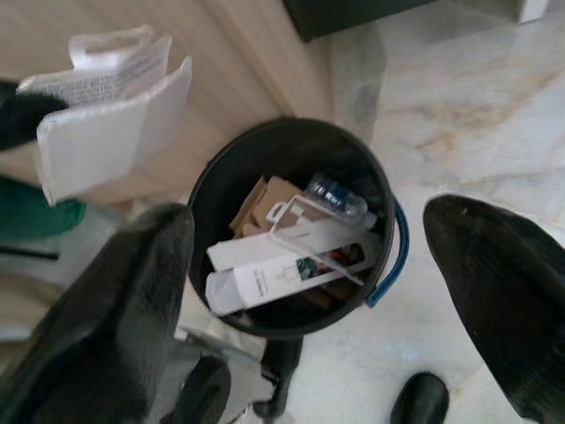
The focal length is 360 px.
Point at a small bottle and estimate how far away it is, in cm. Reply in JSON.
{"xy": [334, 196], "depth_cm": 58.9}
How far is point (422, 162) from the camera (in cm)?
69.4
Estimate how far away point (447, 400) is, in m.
0.551
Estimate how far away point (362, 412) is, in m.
0.604
